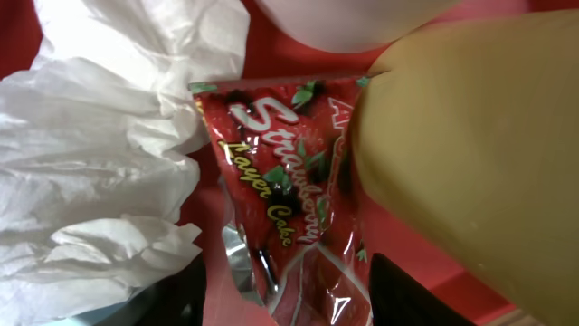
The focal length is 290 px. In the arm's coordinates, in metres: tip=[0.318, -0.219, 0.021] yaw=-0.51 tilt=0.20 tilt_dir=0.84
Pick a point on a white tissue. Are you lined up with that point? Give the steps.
White tissue: pixel (101, 128)
Where the gripper would land: (287, 267)
Gap right in the picture ≈ -0.047 m
Gap up in the picture ≈ 0.046 m
Picture right, in the arm's axes = (cos(yaw), sin(yaw)) = (cos(-0.51), sin(-0.51)) = (0.873, -0.488)
Picture up, in the arm's axes = (-sin(yaw), cos(yaw)) = (0.488, 0.873)
Move = gap right * picture right + gap up * picture up = -0.047 * (0.873, -0.488) + 0.046 * (0.488, 0.873) = (-0.019, 0.063) m
Target = tip + move = (0.318, -0.219) + (-0.019, 0.063) = (0.299, -0.156) m
Distance to move = sqrt((-0.019)^2 + 0.063^2) = 0.066 m
Lined up (within 0.02 m)? 0.066 >= 0.02, so no
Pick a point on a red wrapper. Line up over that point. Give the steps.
Red wrapper: pixel (276, 120)
Where the gripper would land: (287, 267)
Gap right in the picture ≈ -0.003 m
Gap up in the picture ≈ 0.048 m
Picture right, in the arm's axes = (cos(yaw), sin(yaw)) = (cos(-0.51), sin(-0.51)) = (0.873, -0.488)
Picture up, in the arm's axes = (-sin(yaw), cos(yaw)) = (0.488, 0.873)
Move = gap right * picture right + gap up * picture up = -0.003 * (0.873, -0.488) + 0.048 * (0.488, 0.873) = (0.021, 0.043) m
Target = tip + move = (0.318, -0.219) + (0.021, 0.043) = (0.339, -0.176) m
Distance to move = sqrt(0.021^2 + 0.043^2) = 0.048 m
Lined up before moving (within 0.02 m)? 0.048 >= 0.02, so no
